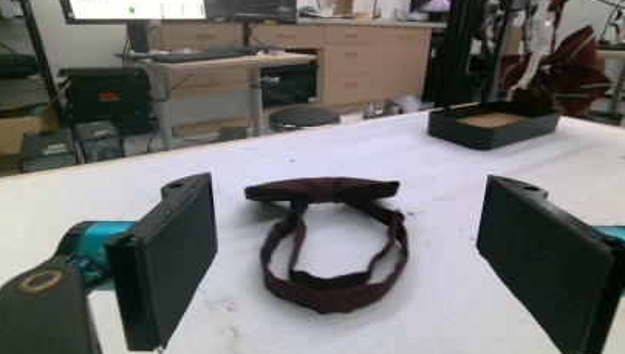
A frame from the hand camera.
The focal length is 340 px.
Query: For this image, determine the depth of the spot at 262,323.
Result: 6.8 inches
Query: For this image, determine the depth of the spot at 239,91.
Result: 78.9 inches
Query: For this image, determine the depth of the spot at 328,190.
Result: 10.4 inches
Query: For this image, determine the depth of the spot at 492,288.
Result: 7.8 inches
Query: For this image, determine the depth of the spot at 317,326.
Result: 6.7 inches
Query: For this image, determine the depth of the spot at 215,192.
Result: 12.2 inches
